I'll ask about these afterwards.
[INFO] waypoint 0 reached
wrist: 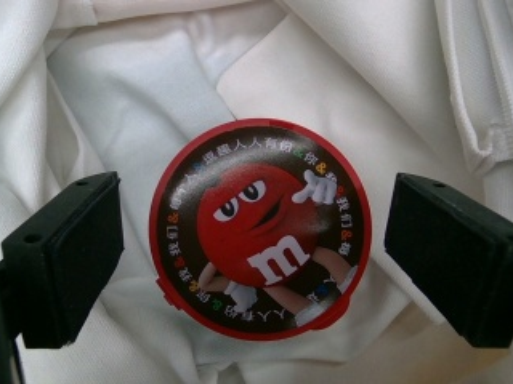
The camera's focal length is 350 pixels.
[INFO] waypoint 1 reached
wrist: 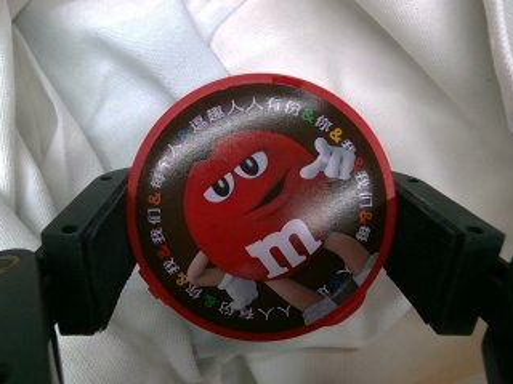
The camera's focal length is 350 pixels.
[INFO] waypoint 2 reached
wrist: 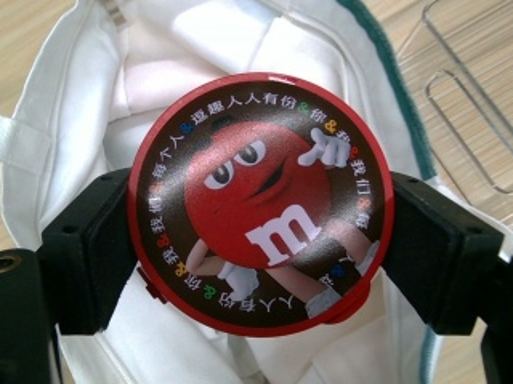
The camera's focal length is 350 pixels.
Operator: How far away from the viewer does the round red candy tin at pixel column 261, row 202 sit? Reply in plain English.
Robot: The depth at the round red candy tin at pixel column 261, row 202 is 3.4 inches.
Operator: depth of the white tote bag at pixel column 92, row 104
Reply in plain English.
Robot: The camera sees the white tote bag at pixel column 92, row 104 at a depth of 8.9 inches.
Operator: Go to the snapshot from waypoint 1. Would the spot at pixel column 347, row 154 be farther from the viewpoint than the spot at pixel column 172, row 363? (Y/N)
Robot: N.
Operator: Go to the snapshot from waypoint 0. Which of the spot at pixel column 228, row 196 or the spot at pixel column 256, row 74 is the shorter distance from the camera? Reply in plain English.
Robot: Comparing how far the spot at pixel column 228, row 196 and the spot at pixel column 256, row 74 are from the camera, the nearer is the spot at pixel column 228, row 196.
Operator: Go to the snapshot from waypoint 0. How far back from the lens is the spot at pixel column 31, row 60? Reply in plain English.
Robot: Relative to the camera, the spot at pixel column 31, row 60 sits at a depth of 5.3 inches.
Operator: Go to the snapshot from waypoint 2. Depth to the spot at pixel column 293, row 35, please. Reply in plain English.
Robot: Seen from the camera, the spot at pixel column 293, row 35 lies at a depth of 9.2 inches.
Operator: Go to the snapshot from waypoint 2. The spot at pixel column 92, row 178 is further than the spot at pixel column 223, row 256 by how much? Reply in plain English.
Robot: The spot at pixel column 92, row 178 is farther from the camera than the spot at pixel column 223, row 256 by 5.3 inches.
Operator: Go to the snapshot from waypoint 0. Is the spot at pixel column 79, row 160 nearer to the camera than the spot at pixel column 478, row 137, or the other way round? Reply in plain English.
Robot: Measured from the camera, the closer of the spot at pixel column 478, row 137 and the spot at pixel column 79, row 160 is the spot at pixel column 478, row 137.
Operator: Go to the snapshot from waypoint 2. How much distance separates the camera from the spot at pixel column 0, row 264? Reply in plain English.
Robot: The spot at pixel column 0, row 264 is at a depth of 2.6 inches.
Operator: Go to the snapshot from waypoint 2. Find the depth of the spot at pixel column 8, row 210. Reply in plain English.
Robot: From the lens, the spot at pixel column 8, row 210 is about 7.1 inches away.
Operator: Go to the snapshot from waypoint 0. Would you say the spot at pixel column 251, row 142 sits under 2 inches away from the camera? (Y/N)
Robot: N.
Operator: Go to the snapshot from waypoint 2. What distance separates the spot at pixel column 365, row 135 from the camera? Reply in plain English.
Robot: The image puts the spot at pixel column 365, row 135 at a depth of 3.5 inches.
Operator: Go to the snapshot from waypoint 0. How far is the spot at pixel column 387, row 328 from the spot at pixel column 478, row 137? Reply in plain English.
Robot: Going straight from the spot at pixel column 387, row 328 to the spot at pixel column 478, row 137 covers 3.6 inches.
